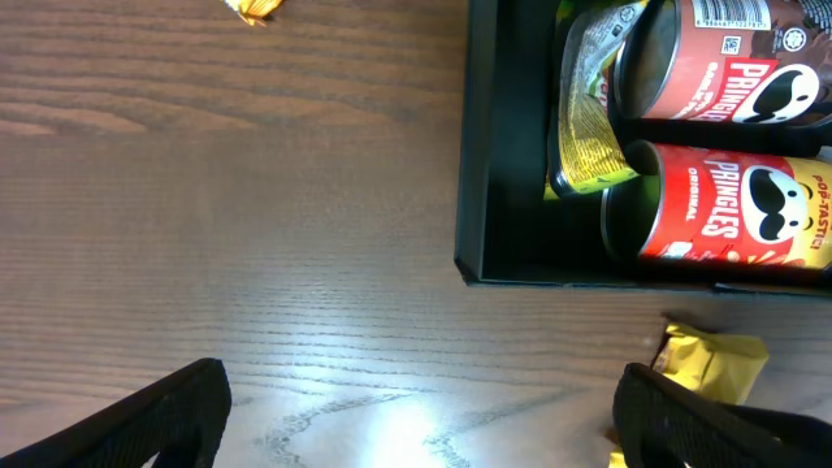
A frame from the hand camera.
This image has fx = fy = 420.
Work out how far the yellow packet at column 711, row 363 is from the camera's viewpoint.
Looks like 0.257 metres.
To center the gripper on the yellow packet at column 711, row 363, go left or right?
Hmm, right.
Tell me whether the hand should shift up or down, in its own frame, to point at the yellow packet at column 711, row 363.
Go down.
